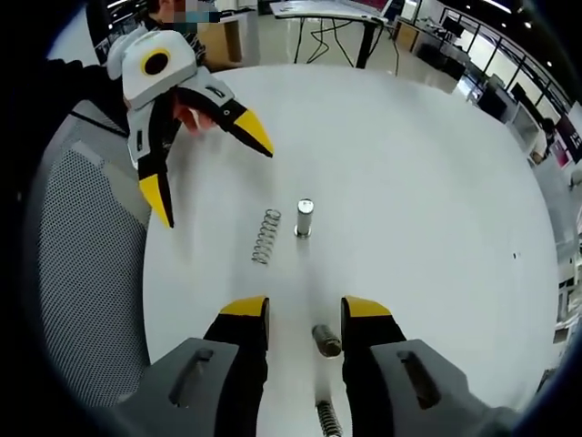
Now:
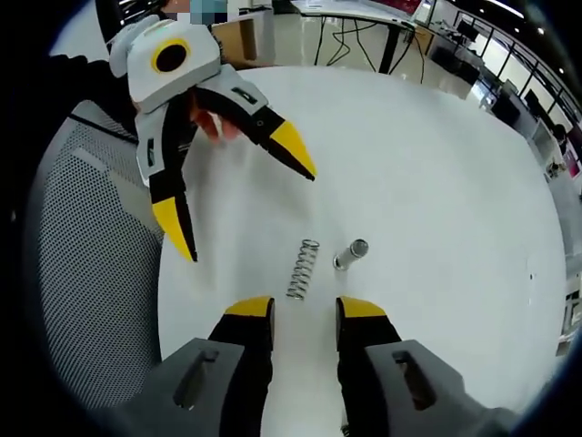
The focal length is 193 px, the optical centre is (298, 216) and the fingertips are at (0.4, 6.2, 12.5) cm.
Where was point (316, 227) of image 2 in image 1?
[279, 200]
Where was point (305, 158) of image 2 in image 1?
[263, 139]
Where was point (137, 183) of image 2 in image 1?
[128, 172]
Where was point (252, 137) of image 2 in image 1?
[222, 126]
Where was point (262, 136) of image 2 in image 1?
[228, 123]
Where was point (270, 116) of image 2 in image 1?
[235, 107]
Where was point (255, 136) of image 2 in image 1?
[224, 124]
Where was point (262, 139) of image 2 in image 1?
[229, 126]
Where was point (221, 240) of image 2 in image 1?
[198, 213]
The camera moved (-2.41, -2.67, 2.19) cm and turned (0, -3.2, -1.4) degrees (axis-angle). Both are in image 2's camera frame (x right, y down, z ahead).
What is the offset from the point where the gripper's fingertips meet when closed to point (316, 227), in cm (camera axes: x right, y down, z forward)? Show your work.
Same point in image 1: (279, 200)
Lens distortion: small
Corrected for the turn = (279, 200) rotated by (0, 3.2, 1.4) degrees = (290, 200)
Shift in y = 200 - 227 = -27 px
Pixels from centre = 200 - 216 = -16 px
Depth = (focal length * move down - pixels from centre * move ahead) / shift = (193 * (-2.67) - (-16) * 2.19) / (-27) = (-515.31 - (-35.04)) / (-27) = -480.27 / (-27) = 17.8 cm
Right of the camera = (x - centre x) * depth / focal length = (316 - 298) * 17.8 / 193 = 1.7 cm
Down from the camera = (y - centre y) * depth / focal length = (227 - 216) * 17.8 / 193 = 1.0 cm
From the fingertips = (right, down, depth) - fingertips = (1.7, 1.0, 17.8) - (0.4, 6.2, 12.5) = (1.3, -5.2, 5.3) cm
If I closed now, would that point be between the fingertips? no
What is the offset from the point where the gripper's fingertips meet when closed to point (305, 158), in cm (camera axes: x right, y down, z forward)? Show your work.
Same point in image 1: (263, 139)
Lens distortion: small
Corrected for the turn = (263, 139) rotated by (0, 3.2, 1.4) degrees = (276, 139)
Shift in x = 276 - 305 = -29 px
Pixels from centre = 276 - 298 = -22 px
Depth = (focal length * move right - pixels from centre * move ahead) / shift = (193 * (-2.41) - (-22) * 2.19) / (-29) = (-465.13 - (-48.18)) / (-29) = -416.95 / (-29) = 14.4 cm
Right of the camera = (x - centre x) * depth / focal length = (305 - 298) * 14.4 / 193 = 0.5 cm
Down from the camera = (y - centre y) * depth / focal length = (158 - 216) * 14.4 / 193 = -4.3 cm
From the fingertips = (right, down, depth) - fingertips = (0.5, -4.3, 14.4) - (0.4, 6.2, 12.5) = (0.1, -10.5, 1.9) cm
If I closed now, would that point be between the fingertips? no
